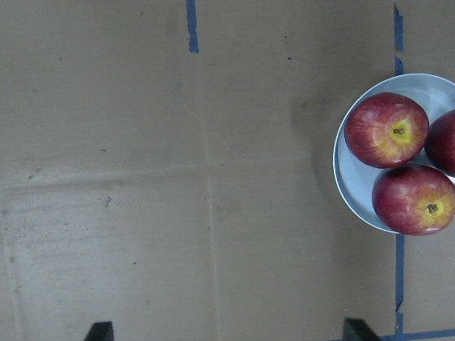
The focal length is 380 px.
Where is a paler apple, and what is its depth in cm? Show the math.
Position in the image: (385, 132)
Endpoints: (368, 165), (403, 95)
Apparent size = √((403 − 368)² + (165 − 95)²) = 78 px
Physical size ≈ 7.6 cm
Distance from the camera = focal length × physical size / apparent size = 380 × 7.6 / 78 = 37.0 cm
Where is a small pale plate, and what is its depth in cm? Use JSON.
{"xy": [432, 92], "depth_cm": 42.6}
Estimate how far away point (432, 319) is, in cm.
47.5
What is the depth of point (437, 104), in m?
0.432
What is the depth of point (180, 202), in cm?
44.9
